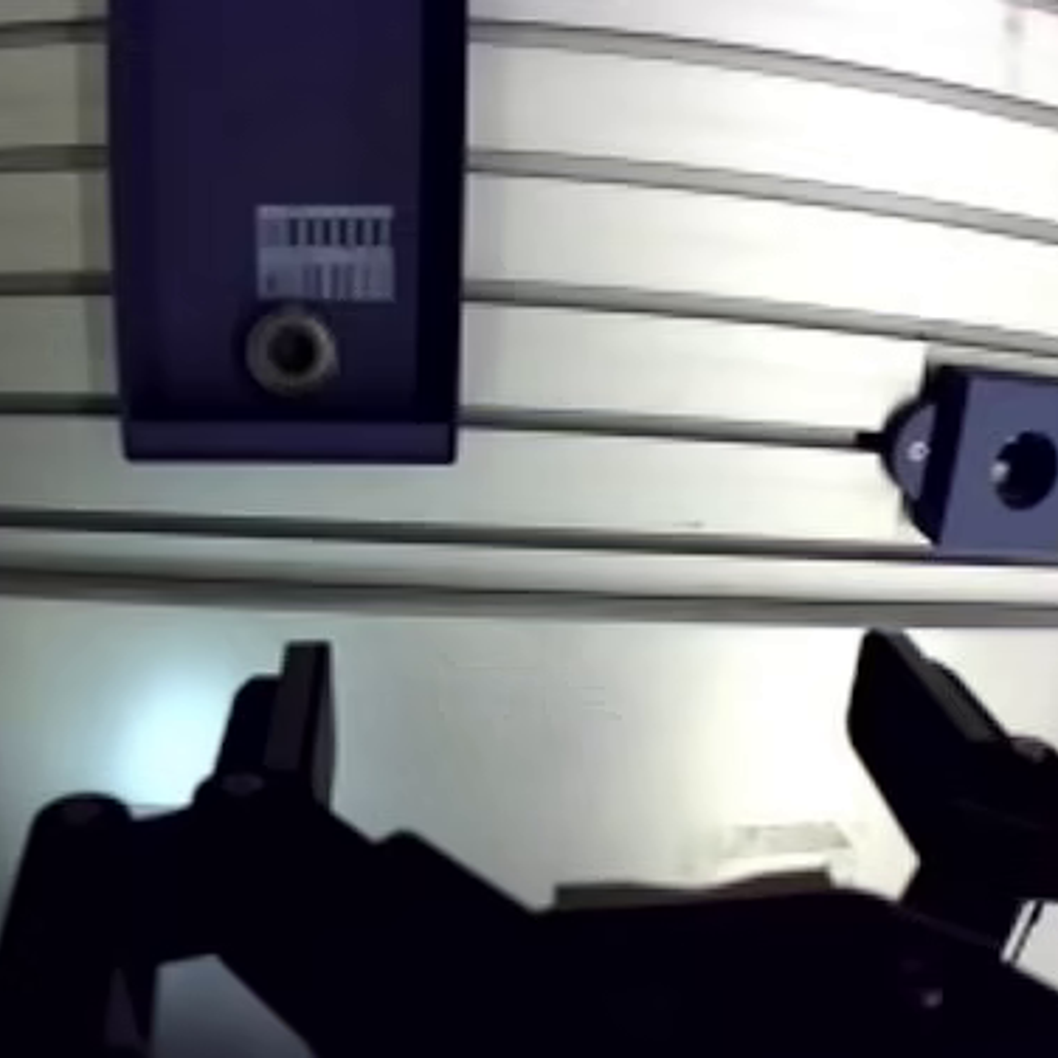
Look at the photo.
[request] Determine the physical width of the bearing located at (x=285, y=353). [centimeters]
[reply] approx. 3.3cm
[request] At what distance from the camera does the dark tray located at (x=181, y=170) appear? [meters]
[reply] approx. 0.377m
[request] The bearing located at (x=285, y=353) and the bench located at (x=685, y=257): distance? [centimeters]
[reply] approx. 15.7cm
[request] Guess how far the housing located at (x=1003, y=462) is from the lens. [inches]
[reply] approx. 16.7in
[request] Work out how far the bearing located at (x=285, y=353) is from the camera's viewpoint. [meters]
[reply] approx. 0.400m
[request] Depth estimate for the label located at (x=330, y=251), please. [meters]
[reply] approx. 0.390m
